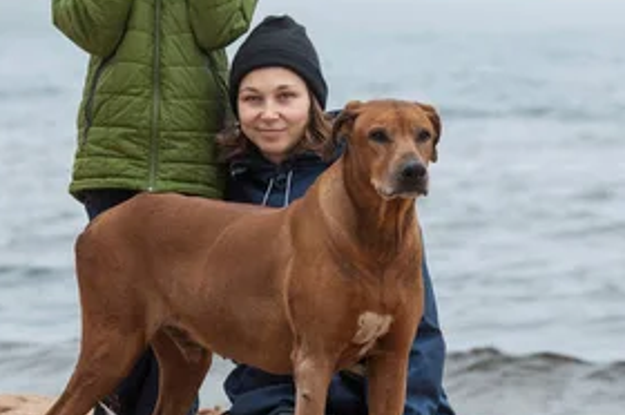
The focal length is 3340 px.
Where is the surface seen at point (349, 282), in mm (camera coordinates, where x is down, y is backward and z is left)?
(224, -9995, -110)

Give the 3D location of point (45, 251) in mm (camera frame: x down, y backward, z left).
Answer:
(431, -33055, 2639)

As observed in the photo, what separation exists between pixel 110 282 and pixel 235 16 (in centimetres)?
121

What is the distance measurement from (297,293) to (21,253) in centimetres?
2288

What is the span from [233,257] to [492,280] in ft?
60.1

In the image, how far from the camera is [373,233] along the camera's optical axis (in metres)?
9.93

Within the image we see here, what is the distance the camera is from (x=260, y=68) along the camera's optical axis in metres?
11.7

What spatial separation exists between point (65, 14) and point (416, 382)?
1808mm

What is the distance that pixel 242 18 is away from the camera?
11994 millimetres

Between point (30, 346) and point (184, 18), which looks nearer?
point (184, 18)

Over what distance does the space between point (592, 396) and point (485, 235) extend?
44.1ft

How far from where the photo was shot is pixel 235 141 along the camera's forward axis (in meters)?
11.9

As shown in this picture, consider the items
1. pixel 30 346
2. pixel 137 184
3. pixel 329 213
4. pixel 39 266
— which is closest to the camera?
pixel 329 213

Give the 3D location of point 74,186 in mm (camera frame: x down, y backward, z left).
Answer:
(-77, -12199, 868)

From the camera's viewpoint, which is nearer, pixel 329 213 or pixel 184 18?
pixel 329 213

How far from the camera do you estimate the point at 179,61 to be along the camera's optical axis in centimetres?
1194

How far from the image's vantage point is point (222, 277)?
1073cm

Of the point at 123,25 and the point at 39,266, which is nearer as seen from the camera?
the point at 123,25

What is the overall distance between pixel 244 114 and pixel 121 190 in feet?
2.04

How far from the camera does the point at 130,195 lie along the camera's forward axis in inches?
478

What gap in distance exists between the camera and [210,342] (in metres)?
11.0

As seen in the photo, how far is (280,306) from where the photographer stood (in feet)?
34.2

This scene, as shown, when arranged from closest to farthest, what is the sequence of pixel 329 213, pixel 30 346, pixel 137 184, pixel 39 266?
pixel 329 213 → pixel 137 184 → pixel 30 346 → pixel 39 266
